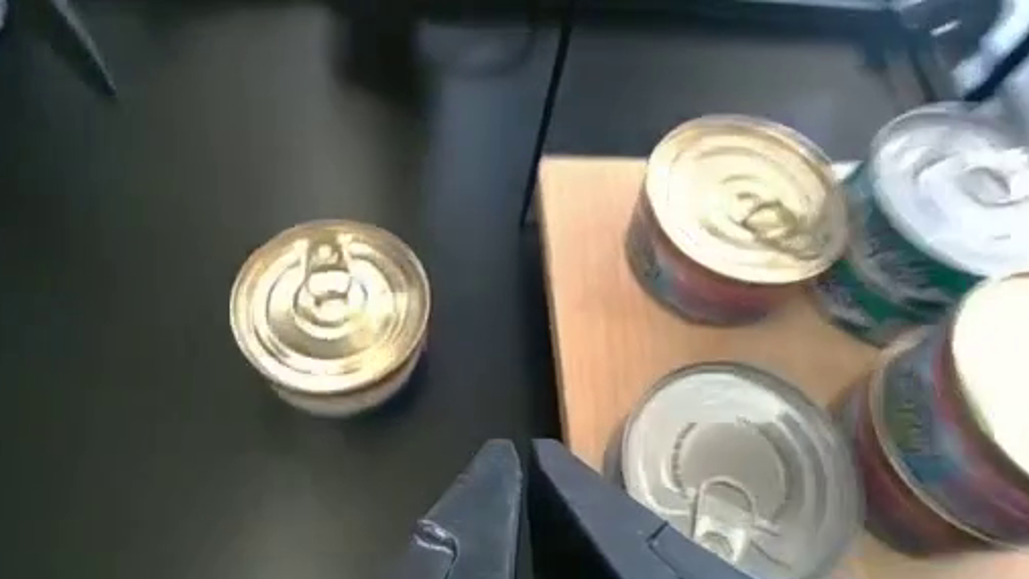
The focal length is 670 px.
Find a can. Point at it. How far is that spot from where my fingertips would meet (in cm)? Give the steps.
Where the fingertips would meet: at (533, 475), depth ~ 10.9 cm
Can: at (332, 285), depth ~ 29.3 cm
Forward = object depth - fingertip depth = 29.3 - 10.9 = 18.4 cm
Right of the fingertips ~ -7.1 cm
Down from the fingertips ~ -5.3 cm
Total distance = sqrt(forward**2 + right**2 + down**2) = sqrt(18.4**2 + (-7.1)**2 + (-5.3)**2) = 20.4 cm
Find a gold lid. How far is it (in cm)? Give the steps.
Pixel: (743, 189)
Edges: (649, 200), (842, 200)
Size in the image = 842 - 649 = 193 px
Physical size ~ 8.2 cm
Distance = focal length * physical size / size in the image = 670 * 8.2 / 193 = 28.5 cm
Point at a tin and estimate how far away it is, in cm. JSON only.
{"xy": [964, 204], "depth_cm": 26.1}
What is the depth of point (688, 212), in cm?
26.6
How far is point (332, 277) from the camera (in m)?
0.29
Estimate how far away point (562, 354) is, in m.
0.29
